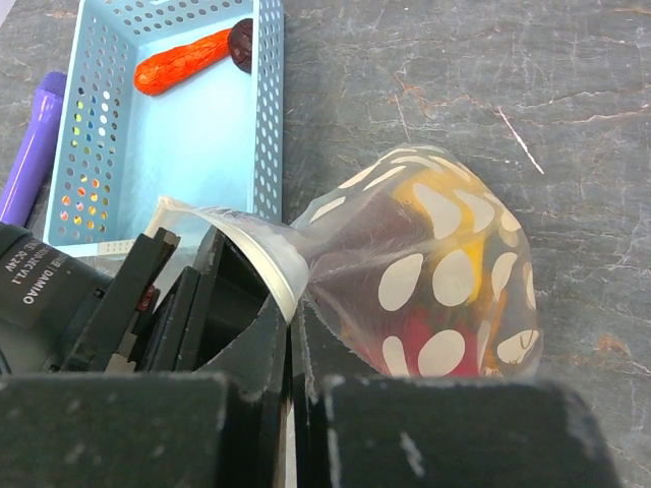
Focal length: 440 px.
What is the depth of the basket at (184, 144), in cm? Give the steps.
Real span ~ 21.2 cm
Edge pixels: (61, 128), (281, 128)
Span in pixels = 281 - 61 = 220 px
Depth = focal length * real span / span in pixels = 440 * 21.2 / 220 = 42.4 cm
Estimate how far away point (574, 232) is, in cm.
32.5
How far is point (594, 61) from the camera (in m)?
0.349
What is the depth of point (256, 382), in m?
0.073
